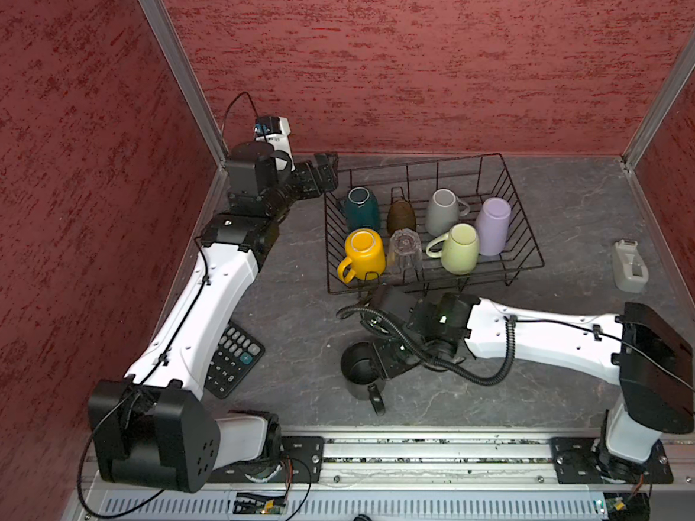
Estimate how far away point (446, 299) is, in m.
0.593
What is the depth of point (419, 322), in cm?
60.1
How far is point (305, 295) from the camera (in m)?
0.962
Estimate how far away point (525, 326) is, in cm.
51.5
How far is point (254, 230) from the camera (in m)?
0.557
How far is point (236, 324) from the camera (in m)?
0.915
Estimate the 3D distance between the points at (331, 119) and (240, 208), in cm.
61.7
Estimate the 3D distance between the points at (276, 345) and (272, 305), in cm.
9.2
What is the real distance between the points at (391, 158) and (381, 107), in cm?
16.8
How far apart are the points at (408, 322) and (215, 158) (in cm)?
90.6
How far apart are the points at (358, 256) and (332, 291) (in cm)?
9.4
